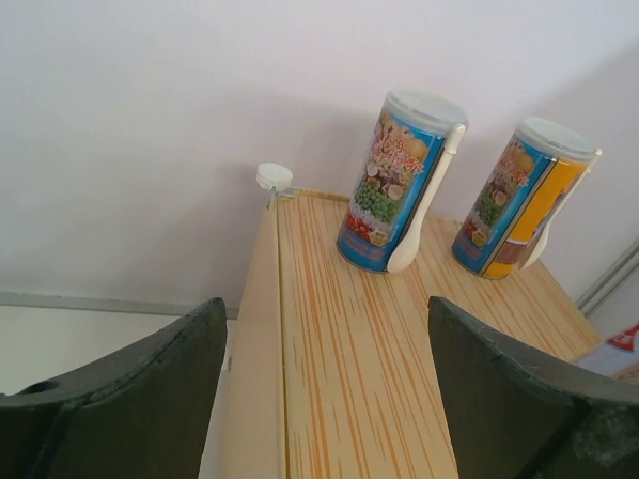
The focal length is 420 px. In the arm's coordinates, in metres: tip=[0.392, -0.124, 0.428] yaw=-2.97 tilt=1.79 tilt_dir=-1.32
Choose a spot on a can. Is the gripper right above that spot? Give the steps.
Can: pixel (416, 122)
Going straight down, the gripper lands at: (262, 456)
Error right in the image ~ 0.056 m
Error up in the image ~ 0.179 m
Image right, in the arm's axes = (cos(yaw), sin(yaw)) = (cos(-2.97), sin(-2.97)) = (-0.985, -0.171)
Image up, in the arm's axes = (-sin(yaw), cos(yaw)) = (0.171, -0.985)
Move = error right * image right + error up * image up = 0.056 * (-0.985, -0.171) + 0.179 * (0.171, -0.985) = (-0.025, -0.186) m
Target = tip + move = (0.392, -0.124) + (-0.025, -0.186) = (0.367, -0.310) m
Distance to move = sqrt((-0.025)**2 + (-0.186)**2) = 0.188 m
Lined up (within 0.02 m)? 0.188 >= 0.02, so no
